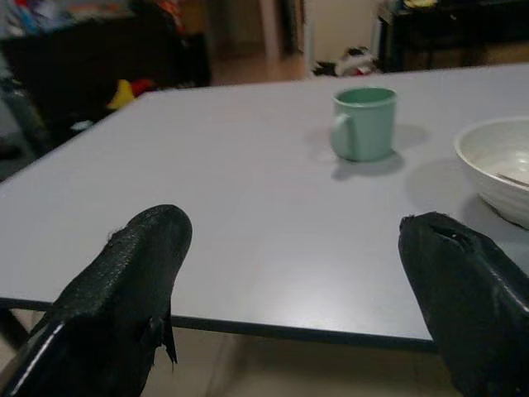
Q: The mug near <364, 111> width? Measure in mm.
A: 68 mm
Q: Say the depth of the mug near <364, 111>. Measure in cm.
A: 37.8 cm
